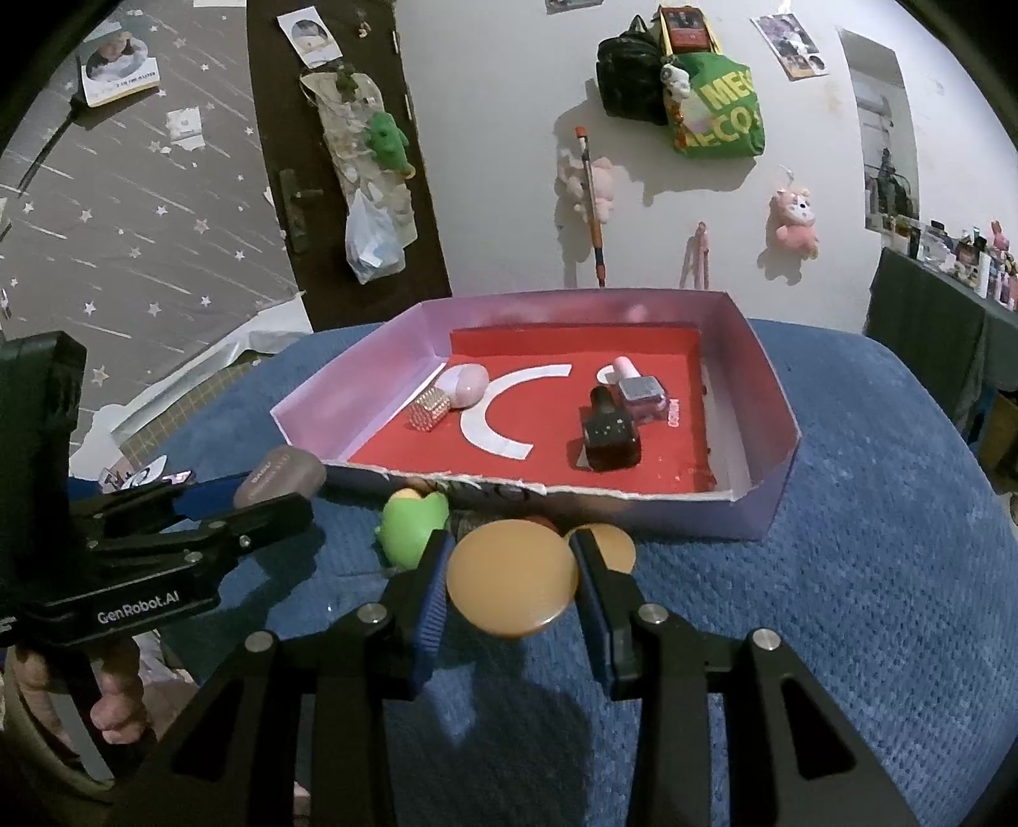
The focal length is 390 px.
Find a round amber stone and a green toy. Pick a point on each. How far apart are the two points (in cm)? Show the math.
Round amber stone: at (513, 576), depth ~ 10.4 cm
Green toy: at (414, 519), depth ~ 19.3 cm
Offset across the image ~ 5.0 cm
Depth offset = 19.3 - 10.4 = 8.9 cm
Straight-line distance = sqrt(offset across the image**2 + depth offset**2) = sqrt(5.0**2 + 8.9**2) = 10.2 cm
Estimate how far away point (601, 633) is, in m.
0.074
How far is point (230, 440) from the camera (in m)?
0.382
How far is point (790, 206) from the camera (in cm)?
87.1
